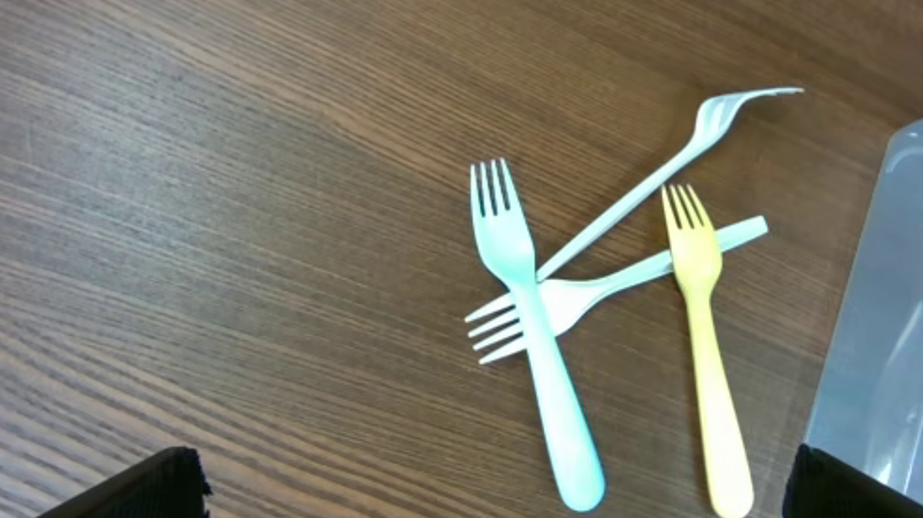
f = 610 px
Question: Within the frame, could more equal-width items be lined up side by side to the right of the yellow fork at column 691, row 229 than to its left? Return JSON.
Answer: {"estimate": "no"}

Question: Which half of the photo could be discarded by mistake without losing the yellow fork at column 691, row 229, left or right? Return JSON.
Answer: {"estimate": "left"}

